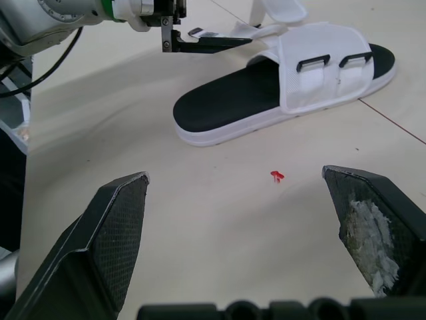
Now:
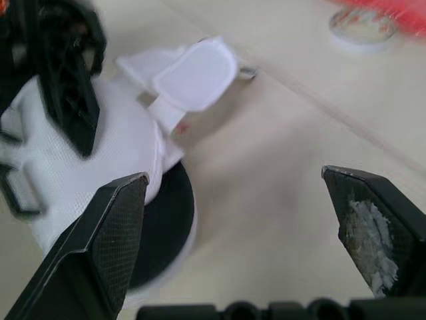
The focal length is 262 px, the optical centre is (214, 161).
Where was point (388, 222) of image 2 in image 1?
on the gripper
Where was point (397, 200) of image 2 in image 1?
on the gripper
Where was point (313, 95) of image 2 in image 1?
out of view
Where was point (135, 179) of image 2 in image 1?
on the gripper
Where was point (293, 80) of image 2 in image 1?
[413, 134]
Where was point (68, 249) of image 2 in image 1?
on the gripper
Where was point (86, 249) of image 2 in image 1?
on the gripper
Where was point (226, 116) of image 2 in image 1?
hidden
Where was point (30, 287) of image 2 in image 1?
on the gripper
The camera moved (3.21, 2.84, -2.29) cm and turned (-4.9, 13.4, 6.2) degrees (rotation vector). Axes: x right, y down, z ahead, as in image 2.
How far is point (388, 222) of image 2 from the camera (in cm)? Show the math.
Match in image 1: it moves with the camera, so can't triangulate
Estimated depth: about 6.5 cm
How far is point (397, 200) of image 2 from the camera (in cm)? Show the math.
Match in image 1: it moves with the camera, so can't triangulate
Estimated depth: about 6.7 cm
